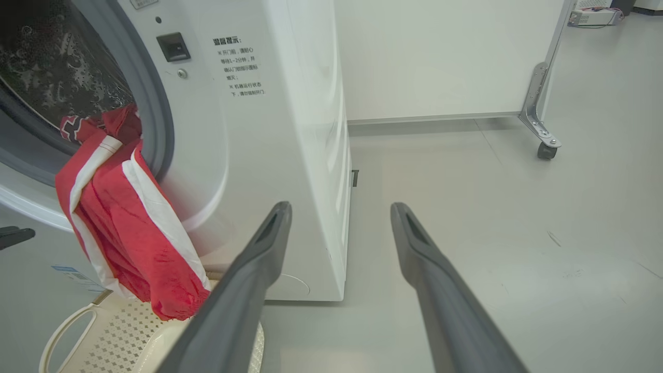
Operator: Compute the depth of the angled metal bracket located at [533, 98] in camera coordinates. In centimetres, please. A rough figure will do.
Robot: I'd say 76 cm.
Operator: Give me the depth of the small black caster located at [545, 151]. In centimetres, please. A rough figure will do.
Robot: I'd say 71 cm.
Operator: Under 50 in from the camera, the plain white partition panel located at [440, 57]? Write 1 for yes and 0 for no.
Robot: 1
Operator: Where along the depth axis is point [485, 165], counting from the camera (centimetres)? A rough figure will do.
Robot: I'd say 74 cm.
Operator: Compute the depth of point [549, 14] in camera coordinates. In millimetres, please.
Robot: I'd say 620 mm.
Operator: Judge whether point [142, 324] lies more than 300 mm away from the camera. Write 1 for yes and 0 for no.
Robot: 1
